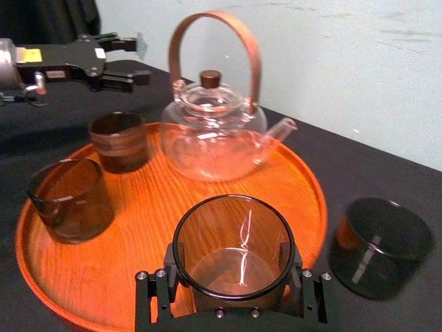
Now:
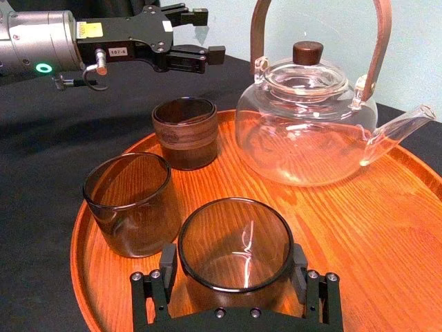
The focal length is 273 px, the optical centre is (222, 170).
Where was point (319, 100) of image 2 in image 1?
[220, 115]
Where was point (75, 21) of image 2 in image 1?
[15, 47]
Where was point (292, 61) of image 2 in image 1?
[200, 85]
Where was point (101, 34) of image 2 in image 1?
[39, 60]
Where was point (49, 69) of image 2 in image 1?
out of view
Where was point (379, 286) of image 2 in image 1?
hidden
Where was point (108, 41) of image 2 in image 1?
[46, 65]
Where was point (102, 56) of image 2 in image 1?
[41, 78]
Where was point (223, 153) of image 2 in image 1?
[151, 158]
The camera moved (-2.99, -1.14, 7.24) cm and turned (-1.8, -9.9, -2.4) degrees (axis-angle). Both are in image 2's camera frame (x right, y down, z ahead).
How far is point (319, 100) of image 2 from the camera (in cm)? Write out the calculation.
In image 1: (220, 115)
Lens distortion: small
Without the rotation = (220, 115) rotated by (1.8, 9.9, 2.4) degrees = (270, 106)
Shift in x = 270 − 319 = -49 px
Pixels from centre = 270 − 222 = 48 px
Depth = (focal length × move right − pixels from centre × move ahead) / shift = (273 × (-2.99) − 48 × 7.24) / (-49) = (-816.27 − 347.52) / (-49) = -1163.79 / (-49) = 23.8 cm
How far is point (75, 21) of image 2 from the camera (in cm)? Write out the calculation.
In image 1: (15, 47)
Lens distortion: small
Without the rotation = (15, 47) rotated by (1.8, 9.9, 2.4) degrees = (84, 43)
Shift in y = 43 − 21 = 22 px
Pixels from centre = 43 − 170 = -127 px
Depth = (focal length × move down − pixels from centre × move ahead) / shift = (273 × (-1.14) − (-127) × 7.24) / 22 = (-311.22 − (-919.48)) / 22 = 608.26 / 22 = 27.6 cm
